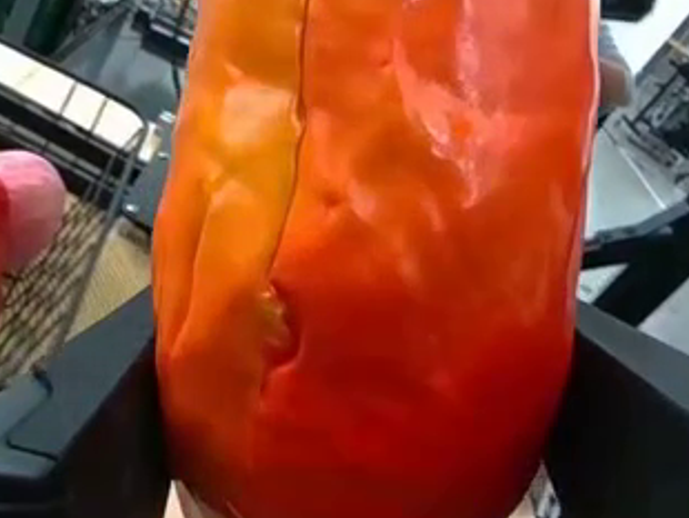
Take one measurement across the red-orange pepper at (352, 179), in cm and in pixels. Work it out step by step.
Real span ~ 4.6 cm
Endpoints: (173, 162), (583, 202)
Span in pixels = sqrt((583 - 173)**2 + (202 - 162)**2) = 412 px
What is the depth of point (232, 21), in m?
0.078
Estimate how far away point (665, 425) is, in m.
0.069
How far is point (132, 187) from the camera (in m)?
0.625
